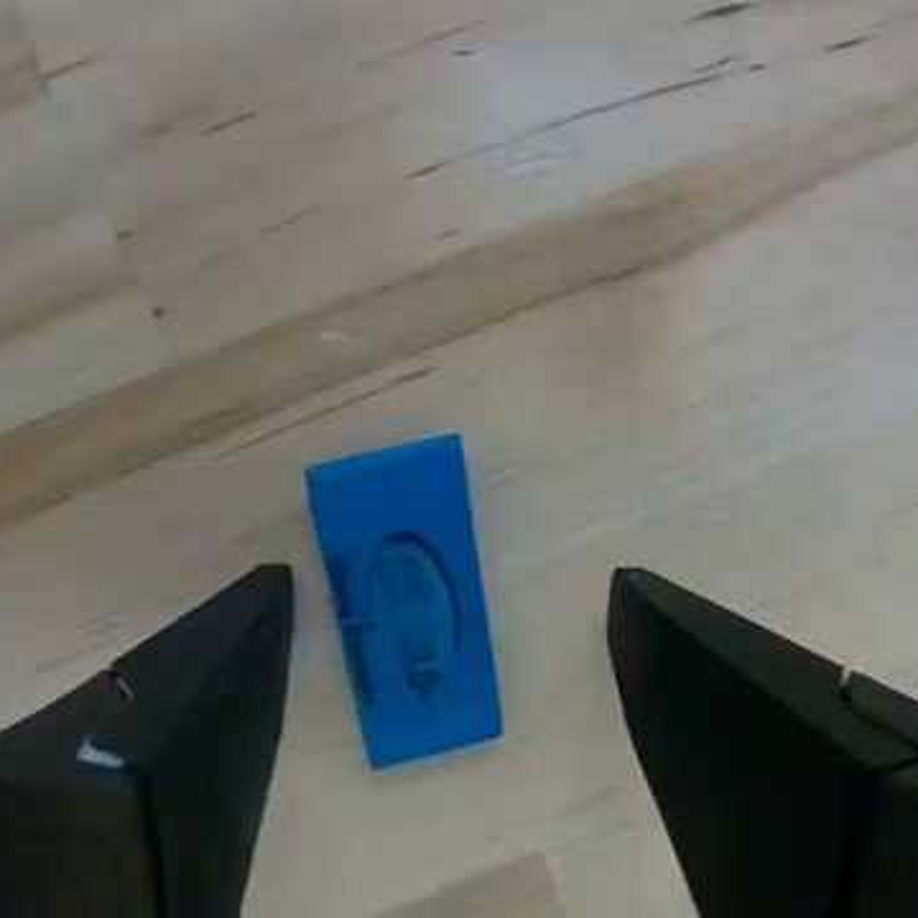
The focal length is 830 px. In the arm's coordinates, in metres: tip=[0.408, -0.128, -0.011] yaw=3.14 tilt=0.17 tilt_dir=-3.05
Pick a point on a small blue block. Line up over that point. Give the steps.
Small blue block: pixel (404, 633)
Where the gripper would land: (465, 610)
Offset right in the picture ≈ -0.009 m
Offset up in the picture ≈ -0.002 m
Picture right, in the arm's axes = (cos(yaw), sin(yaw)) = (cos(3.14), sin(3.14)) = (-1.000, 0.002)
Picture up, in the arm's axes = (-sin(yaw), cos(yaw)) = (-0.002, -1.000)
Move = offset right × picture right + offset up × picture up = -0.009 × (-1.000, 0.002) + (-0.002) × (-0.002, -1.000) = (0.009, 0.002) m
New position = tip + move = (0.408, -0.128) + (0.009, 0.002) = (0.417, -0.126) m
Length of the move = √(0.009² + 0.002²) = 0.009 m
Lined up before the move (within 0.02 m)? 0.009 < 0.02, so yes
